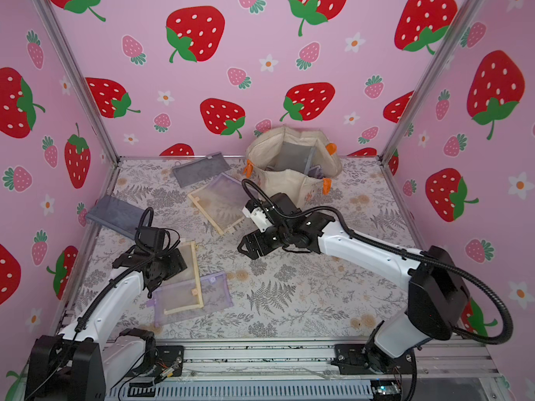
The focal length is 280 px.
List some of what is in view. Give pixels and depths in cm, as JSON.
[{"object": "aluminium frame rail front", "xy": [199, 354], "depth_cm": 77.9}]
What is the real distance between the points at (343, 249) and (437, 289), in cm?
15.5
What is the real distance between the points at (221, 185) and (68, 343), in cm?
77.6
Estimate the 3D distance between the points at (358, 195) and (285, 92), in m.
0.49
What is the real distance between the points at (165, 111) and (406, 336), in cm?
99.7
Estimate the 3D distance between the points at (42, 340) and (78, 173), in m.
0.69
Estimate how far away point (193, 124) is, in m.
1.15
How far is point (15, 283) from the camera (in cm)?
72.3
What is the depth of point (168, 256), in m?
0.79
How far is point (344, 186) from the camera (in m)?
1.15
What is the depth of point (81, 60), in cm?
93.7
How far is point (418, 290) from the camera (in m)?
0.43
